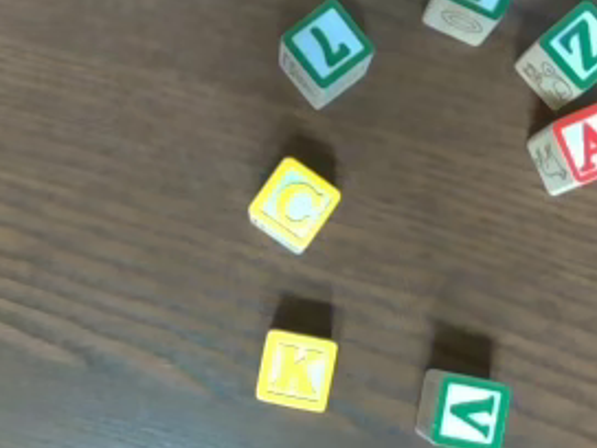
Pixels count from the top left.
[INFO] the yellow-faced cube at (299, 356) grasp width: 29 mm
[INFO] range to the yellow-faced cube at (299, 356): 302 mm
